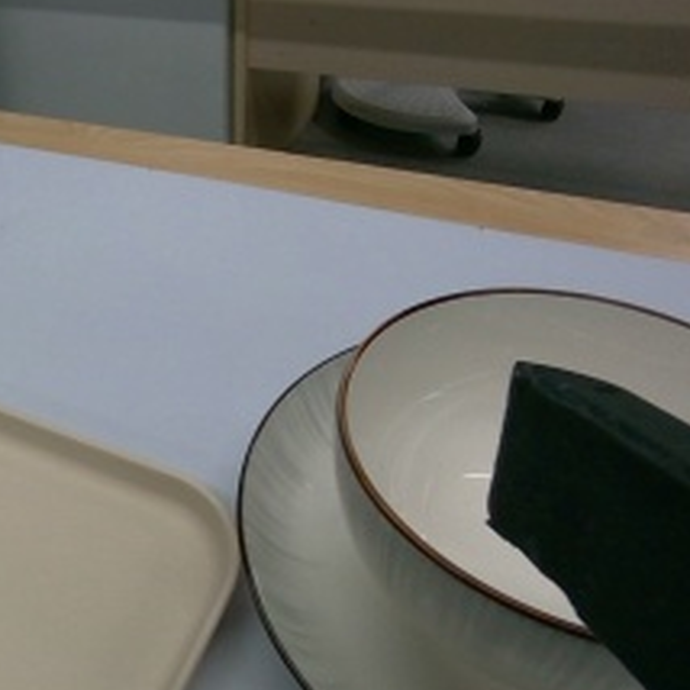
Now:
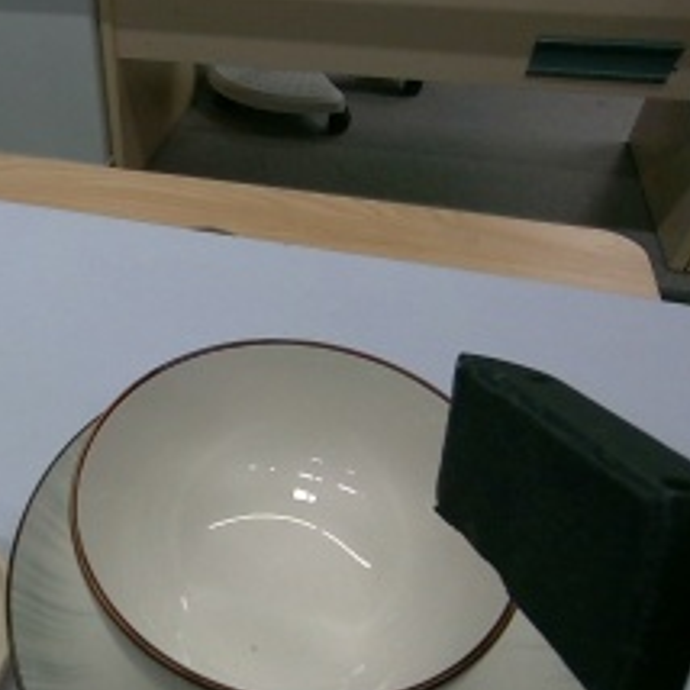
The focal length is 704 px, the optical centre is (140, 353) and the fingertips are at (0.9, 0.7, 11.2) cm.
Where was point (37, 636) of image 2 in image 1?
[270, 575]
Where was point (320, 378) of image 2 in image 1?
[592, 331]
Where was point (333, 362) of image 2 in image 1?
[609, 316]
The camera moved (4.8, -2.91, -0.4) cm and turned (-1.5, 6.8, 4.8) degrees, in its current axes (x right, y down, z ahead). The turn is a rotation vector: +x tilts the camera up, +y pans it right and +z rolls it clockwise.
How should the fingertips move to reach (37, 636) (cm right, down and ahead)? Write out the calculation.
In image 1: (270, 575)
Lens distortion: small
Without the rotation = (270, 575) rotated by (1.5, -6.8, -4.8) degrees = (201, 544)
Disparity in x = 201 − 37 = 164 px
Pixels from centre = 201 − 140 = 61 px
Depth = (focal length × move right − pixels from centre × move ahead) / disparity = (704 × 4.8 − 61 × (-0.4)) / 164 = (3379.2 − (-24.4)) / 164 = 3403.6 / 164 = 20.8 cm
Right of the camera = (x − centre x) × depth / focal length = (37 − 140) × 20.8 / 704 = -3.0 cm
Down from the camera = (y − centre y) × depth / focal length = (636 − 353) × 20.8 / 704 = 8.4 cm
From the fingertips = (right, down, depth) − fingertips = (-3.0, 8.4, 20.8) − (0.9, 0.7, 11.2) = (-3.9, 7.7, 9.6) cm
Between the fingers? no
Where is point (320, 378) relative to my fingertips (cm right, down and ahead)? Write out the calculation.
In image 1: (592, 331)
Lens distortion: small
Without the rotation = (592, 331) rotated by (1.5, -6.8, -4.8) degrees = (479, 282)
Disparity in x = 479 − 320 = 159 px
Pixels from centre = 479 − 140 = 339 px
Depth = (focal length × move right − pixels from centre × move ahead) / disparity = (704 × 4.8 − 339 × (-0.4)) / 159 = (3379.2 − (-135.6)) / 159 = 3514.8 / 159 = 22.1 cm
Right of the camera = (x − centre x) × depth / focal length = (320 − 140) × 22.1 / 704 = 5.7 cm
Down from the camera = (y − centre y) × depth / focal length = (378 − 353) × 22.1 / 704 = 0.8 cm
From the fingertips = (right, down, depth) − fingertips = (5.7, 0.8, 22.1) − (0.9, 0.7, 11.2) = (4.8, 0.1, 10.9) cm
Between the fingers? no
